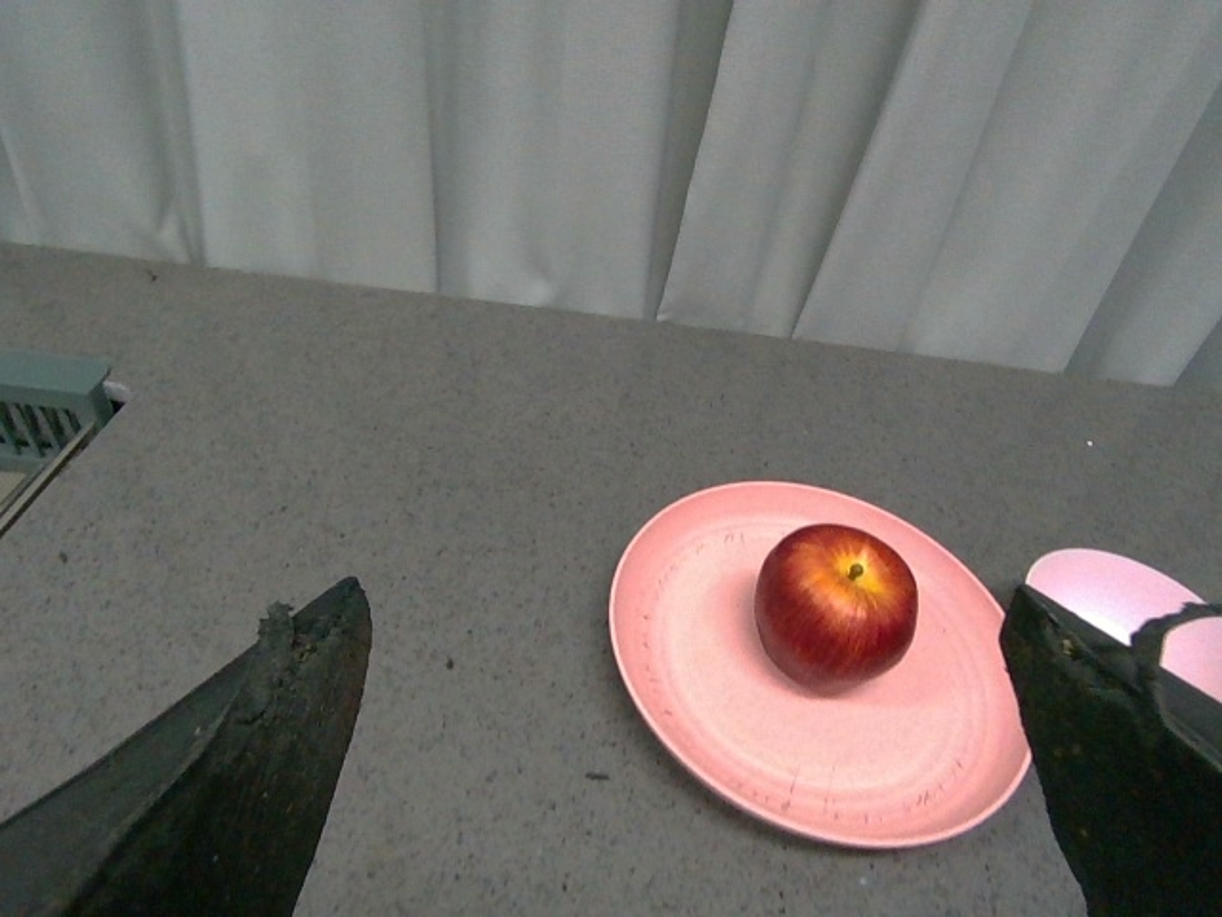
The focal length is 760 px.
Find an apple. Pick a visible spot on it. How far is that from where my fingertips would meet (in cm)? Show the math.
Where the fingertips would meet: at (687, 608), depth ≈ 10.2 cm
Apple: at (833, 587), depth ≈ 36.5 cm
Forward = object depth - fingertip depth = 36.5 - 10.2 = 26.3 cm
Right of the fingertips ≈ 9.7 cm
Down from the fingertips ≈ 3.8 cm
Straight-line distance = √(forward² + right² + down²) = √(26.3² + 9.7² + 3.8²) = 28.3 cm
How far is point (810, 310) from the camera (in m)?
0.679
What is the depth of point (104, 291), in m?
0.636
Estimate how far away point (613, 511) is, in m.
0.499
